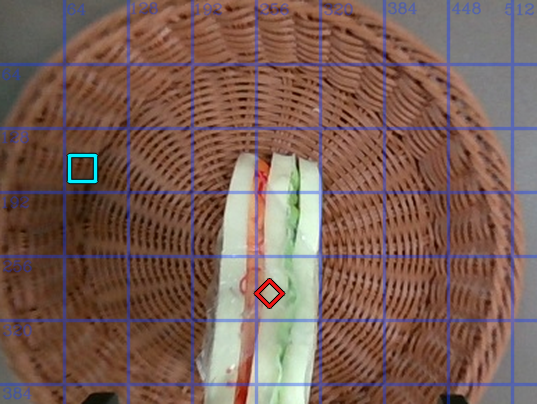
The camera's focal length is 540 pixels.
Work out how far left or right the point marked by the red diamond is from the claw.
Left by 12 mm.

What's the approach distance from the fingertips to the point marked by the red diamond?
94 mm.

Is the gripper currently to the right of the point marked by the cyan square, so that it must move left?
Yes.

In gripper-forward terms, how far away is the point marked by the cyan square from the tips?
166 mm.

